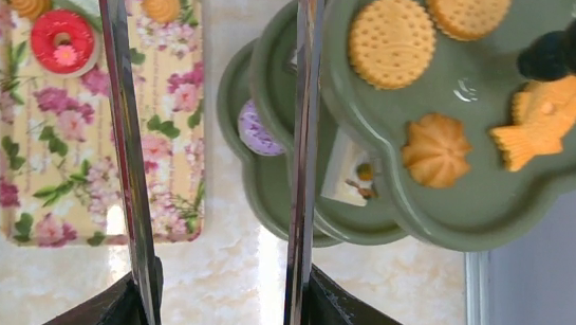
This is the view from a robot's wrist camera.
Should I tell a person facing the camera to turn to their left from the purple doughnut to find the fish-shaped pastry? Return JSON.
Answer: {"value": "yes"}
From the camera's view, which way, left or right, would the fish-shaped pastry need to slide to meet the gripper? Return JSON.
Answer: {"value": "left"}
